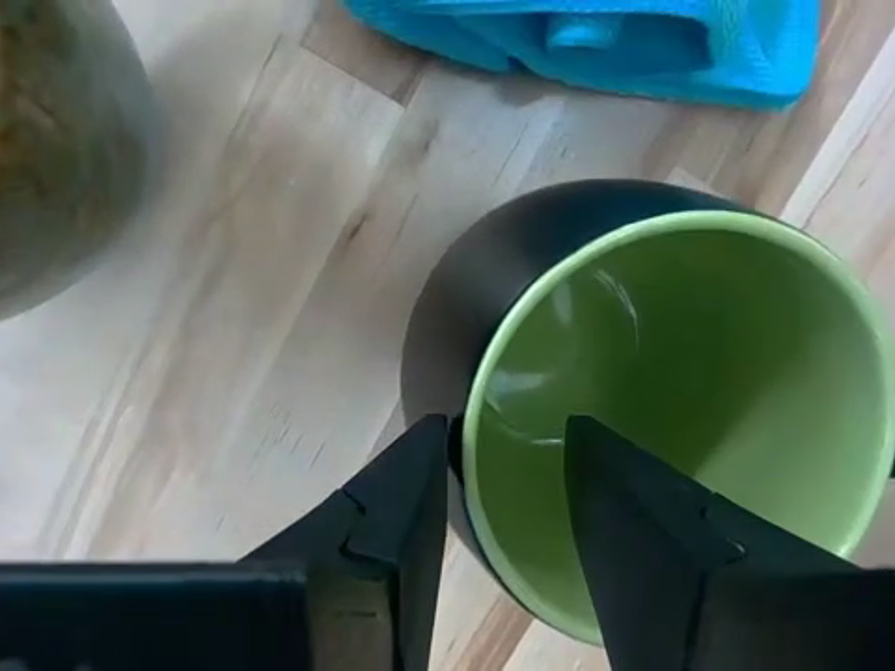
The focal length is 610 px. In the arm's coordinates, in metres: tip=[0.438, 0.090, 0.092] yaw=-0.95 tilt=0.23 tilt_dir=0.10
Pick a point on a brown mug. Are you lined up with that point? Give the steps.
Brown mug: pixel (21, 159)
Spot straight below the gripper: (457, 350)
Gap right in the picture ≈ -0.079 m
Gap up in the picture ≈ 0.049 m
Picture right, in the arm's axes = (cos(yaw), sin(yaw)) = (cos(-0.95), sin(-0.95)) = (0.582, -0.813)
Picture up, in the arm's axes = (-sin(yaw), cos(yaw)) = (0.813, 0.582)
Move = gap right × picture right + gap up × picture up = -0.079 × (0.582, -0.813) + 0.049 × (0.813, 0.582) = (-0.006, 0.093) m
New position = tip + move = (0.438, 0.090) + (-0.006, 0.093) = (0.432, 0.183) m
Distance to move = √((-0.006)² + 0.093²) = 0.093 m
Lined up (within 0.02 m)? 0.093 ≥ 0.02, so no
